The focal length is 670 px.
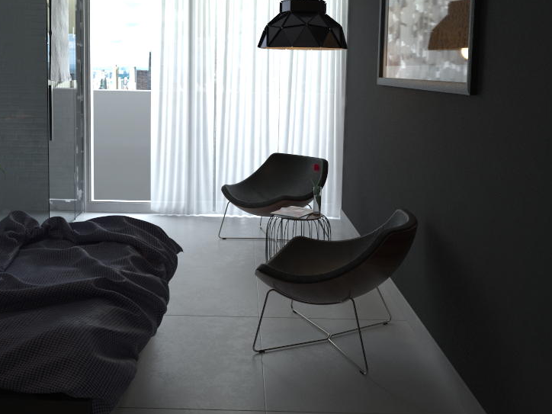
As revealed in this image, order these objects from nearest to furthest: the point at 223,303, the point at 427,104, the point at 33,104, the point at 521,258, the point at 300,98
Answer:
1. the point at 521,258
2. the point at 427,104
3. the point at 223,303
4. the point at 33,104
5. the point at 300,98

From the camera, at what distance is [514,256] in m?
2.50

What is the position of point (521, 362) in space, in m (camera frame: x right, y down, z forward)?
(0.85, 0.53, 2.45)

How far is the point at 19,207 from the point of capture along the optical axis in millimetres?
5299

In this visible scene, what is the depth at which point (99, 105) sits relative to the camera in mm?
6397

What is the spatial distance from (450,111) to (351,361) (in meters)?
1.30

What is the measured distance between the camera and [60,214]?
18.6ft

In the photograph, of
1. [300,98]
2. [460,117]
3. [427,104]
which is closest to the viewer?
[460,117]

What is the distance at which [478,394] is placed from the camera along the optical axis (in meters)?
2.87

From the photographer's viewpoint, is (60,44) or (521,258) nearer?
(521,258)

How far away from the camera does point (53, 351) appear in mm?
2285

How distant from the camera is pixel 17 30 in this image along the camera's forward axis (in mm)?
5016

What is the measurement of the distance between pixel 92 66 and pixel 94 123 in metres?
0.55

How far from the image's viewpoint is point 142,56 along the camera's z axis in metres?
6.32

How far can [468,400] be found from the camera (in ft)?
9.73

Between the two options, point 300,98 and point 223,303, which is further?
point 300,98

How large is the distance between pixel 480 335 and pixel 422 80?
140 centimetres

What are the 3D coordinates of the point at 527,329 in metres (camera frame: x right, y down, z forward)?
(0.85, 0.41, 2.39)

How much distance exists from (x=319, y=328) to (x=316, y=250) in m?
0.44

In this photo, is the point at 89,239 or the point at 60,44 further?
the point at 60,44

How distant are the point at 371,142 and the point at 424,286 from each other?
5.57 feet

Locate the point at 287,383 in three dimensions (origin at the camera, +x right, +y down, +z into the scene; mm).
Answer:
(47, 803, 3177)

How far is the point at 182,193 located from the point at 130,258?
3488mm
